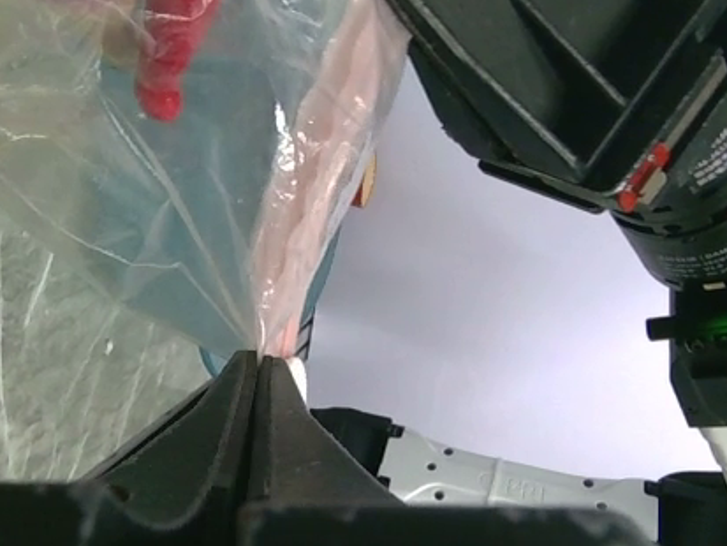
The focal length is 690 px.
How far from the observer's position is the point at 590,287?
0.794 meters

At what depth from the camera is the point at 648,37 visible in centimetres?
19.5

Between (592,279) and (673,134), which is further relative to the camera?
(592,279)

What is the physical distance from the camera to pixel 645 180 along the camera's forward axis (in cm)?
19.1

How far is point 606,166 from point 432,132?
61.6 cm

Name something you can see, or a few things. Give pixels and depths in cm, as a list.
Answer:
- pale pink strip [319, 159]: 14.2 cm

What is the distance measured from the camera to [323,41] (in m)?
0.138

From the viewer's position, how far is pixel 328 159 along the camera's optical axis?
0.144 meters

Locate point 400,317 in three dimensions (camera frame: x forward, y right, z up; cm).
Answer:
(84.5, 4.3, -5.5)

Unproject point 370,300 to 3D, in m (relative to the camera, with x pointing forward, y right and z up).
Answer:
(0.848, 0.007, -0.034)

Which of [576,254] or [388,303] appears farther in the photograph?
[388,303]

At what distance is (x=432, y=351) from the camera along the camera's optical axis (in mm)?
846

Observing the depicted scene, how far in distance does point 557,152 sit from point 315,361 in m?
0.715

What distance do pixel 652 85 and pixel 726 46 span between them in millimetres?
28

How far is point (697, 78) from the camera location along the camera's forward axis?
0.622 ft

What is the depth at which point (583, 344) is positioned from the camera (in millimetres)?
808

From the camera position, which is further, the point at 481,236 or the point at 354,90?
the point at 481,236

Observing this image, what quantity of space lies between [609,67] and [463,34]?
0.161 feet
